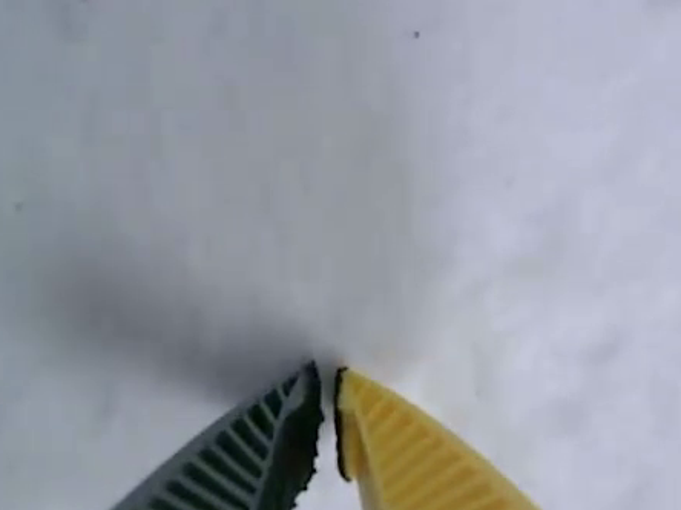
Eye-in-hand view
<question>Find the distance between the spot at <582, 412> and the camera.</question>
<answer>13.2 centimetres</answer>
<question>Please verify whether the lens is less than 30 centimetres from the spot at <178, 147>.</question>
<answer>yes</answer>
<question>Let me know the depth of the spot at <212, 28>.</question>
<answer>12.1 centimetres</answer>
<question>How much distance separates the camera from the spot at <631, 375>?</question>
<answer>13.2 centimetres</answer>
